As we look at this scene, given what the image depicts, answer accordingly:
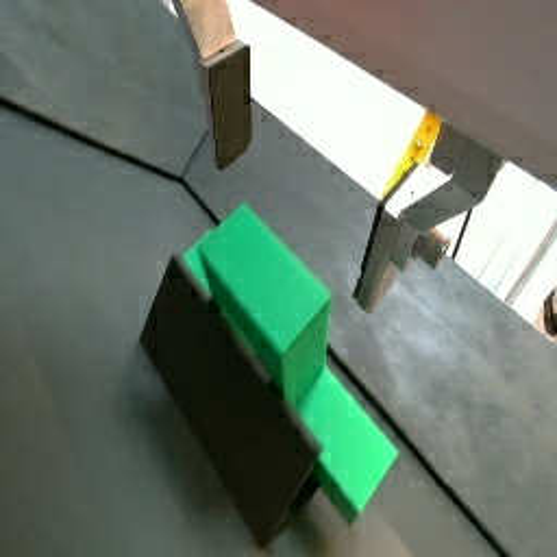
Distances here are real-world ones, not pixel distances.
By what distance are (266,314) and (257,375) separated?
32mm

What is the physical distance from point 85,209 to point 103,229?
0.080 ft

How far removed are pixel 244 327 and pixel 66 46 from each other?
1.267 feet

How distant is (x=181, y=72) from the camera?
0.541 metres

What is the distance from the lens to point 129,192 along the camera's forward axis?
38.6 centimetres

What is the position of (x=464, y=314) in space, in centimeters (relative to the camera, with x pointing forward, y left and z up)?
(41.0, -23.3, -3.0)

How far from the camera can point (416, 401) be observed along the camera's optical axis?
0.363m

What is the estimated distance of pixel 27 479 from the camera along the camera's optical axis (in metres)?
0.123

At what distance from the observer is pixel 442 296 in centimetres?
42.2

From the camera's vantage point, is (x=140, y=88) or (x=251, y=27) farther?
(x=251, y=27)

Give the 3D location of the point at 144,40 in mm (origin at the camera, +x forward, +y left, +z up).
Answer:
(482, 182, 258)

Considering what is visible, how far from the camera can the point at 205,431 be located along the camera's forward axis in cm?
18.4

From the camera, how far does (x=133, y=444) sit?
16.1 centimetres

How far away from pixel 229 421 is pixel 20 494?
0.287 ft

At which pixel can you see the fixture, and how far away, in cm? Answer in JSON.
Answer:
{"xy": [218, 403], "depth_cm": 18.0}

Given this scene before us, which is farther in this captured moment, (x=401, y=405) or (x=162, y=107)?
(x=162, y=107)

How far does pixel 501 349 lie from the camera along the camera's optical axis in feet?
1.270
